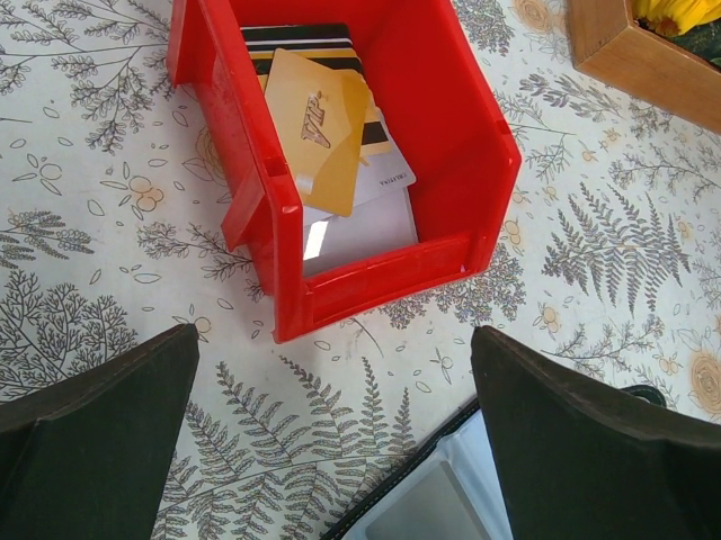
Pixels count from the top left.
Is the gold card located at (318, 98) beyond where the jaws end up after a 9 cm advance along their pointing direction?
Yes
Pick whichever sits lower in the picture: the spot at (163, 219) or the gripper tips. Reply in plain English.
In the picture, the gripper tips appear lower than the spot at (163, 219).
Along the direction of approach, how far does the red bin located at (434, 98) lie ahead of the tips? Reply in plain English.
The along-axis distance from the fingertips to the red bin works out to 14.0 cm.
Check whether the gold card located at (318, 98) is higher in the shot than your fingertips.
Yes.
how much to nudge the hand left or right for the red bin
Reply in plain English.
The left/right gap between the gripper fingers and the red bin measures 4.8 cm right.
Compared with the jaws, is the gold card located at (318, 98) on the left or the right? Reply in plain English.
The side of the gripper that the gold card located at (318, 98) is on is the left.
